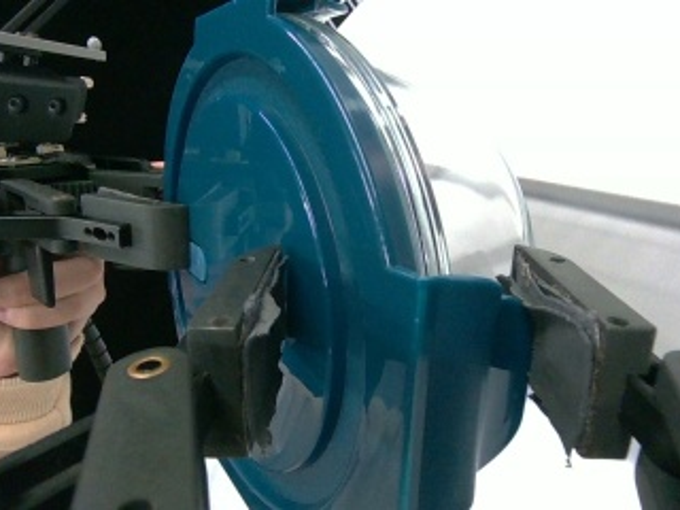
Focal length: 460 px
The spot at 383,217 and the spot at 659,113: which is further from the camera?
The spot at 659,113
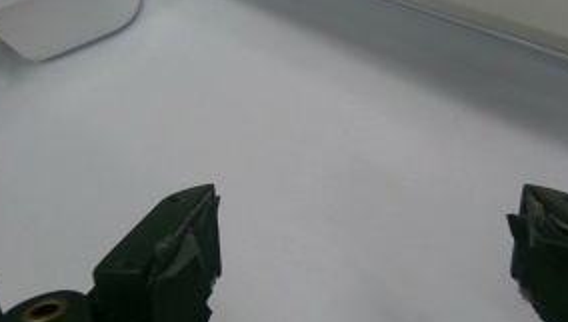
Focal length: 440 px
The spot at 515,31 and the spot at 141,231: which is further from the camera?
The spot at 515,31
